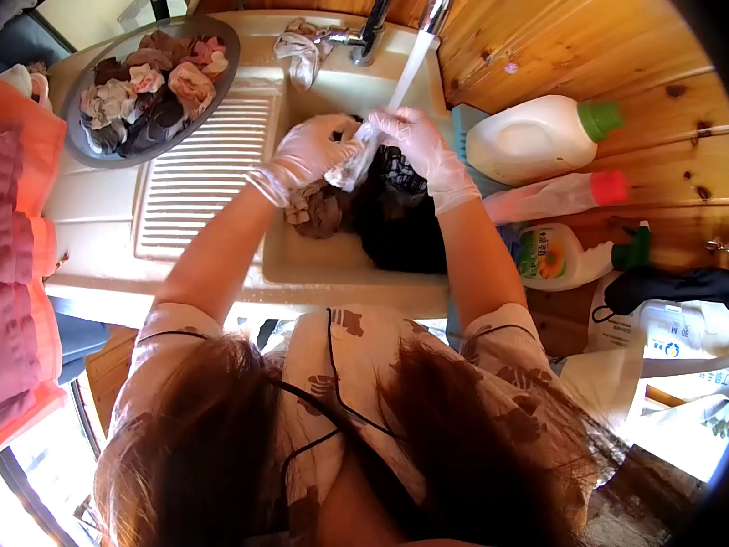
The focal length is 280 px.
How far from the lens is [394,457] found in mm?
146

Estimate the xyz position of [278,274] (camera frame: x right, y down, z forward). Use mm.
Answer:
(-189, 2, 600)

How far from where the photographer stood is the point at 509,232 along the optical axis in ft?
1.578

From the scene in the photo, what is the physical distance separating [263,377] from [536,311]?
1.730 feet

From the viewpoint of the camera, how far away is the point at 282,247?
1.976 feet

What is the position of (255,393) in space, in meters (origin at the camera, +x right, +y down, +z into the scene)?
(-0.072, 0.082, 0.166)

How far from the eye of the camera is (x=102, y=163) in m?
0.262

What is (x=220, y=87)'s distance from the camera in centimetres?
30.4

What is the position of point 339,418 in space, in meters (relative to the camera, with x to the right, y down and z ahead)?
(-0.015, 0.101, 0.177)

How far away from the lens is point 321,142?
0.315m

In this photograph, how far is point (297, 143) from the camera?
306mm

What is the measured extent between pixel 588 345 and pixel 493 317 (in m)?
0.227

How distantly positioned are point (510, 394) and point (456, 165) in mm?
254

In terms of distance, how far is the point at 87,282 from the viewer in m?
0.313

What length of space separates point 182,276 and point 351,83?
489 mm

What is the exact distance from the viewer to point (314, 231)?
602 mm
